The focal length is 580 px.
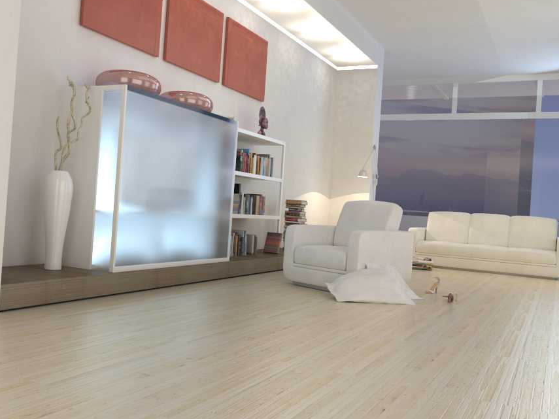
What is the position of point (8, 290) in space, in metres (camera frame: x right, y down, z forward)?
(-1.60, 0.48, 3.42)

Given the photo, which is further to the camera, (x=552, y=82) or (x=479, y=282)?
(x=552, y=82)

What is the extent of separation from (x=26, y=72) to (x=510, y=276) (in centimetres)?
655

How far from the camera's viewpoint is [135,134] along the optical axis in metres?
4.38

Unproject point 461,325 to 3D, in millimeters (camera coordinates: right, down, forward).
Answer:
(1240, 791, 3979)

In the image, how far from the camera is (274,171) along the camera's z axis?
805 cm

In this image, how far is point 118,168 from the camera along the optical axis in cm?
426

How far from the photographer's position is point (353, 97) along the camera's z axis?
986 centimetres

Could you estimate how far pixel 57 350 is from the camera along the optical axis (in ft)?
8.65

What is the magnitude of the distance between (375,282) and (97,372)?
2922mm

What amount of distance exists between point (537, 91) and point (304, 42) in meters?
5.08

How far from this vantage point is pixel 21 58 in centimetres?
421

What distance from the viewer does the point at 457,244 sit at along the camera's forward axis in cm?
855

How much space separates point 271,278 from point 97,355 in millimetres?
3462

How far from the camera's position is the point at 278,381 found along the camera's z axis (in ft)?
7.89

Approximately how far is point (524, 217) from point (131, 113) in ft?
21.5

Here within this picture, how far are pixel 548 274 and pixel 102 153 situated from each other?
20.7ft

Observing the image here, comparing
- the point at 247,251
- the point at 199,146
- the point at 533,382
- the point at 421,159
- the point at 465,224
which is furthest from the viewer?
the point at 421,159

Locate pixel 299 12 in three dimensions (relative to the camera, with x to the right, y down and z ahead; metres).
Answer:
(0.25, -2.51, 7.35)

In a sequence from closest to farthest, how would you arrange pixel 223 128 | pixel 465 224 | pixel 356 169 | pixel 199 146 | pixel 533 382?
1. pixel 533 382
2. pixel 199 146
3. pixel 223 128
4. pixel 465 224
5. pixel 356 169

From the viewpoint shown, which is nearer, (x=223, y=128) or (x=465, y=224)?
(x=223, y=128)

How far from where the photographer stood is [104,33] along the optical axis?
193 inches

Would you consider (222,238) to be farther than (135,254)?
Yes
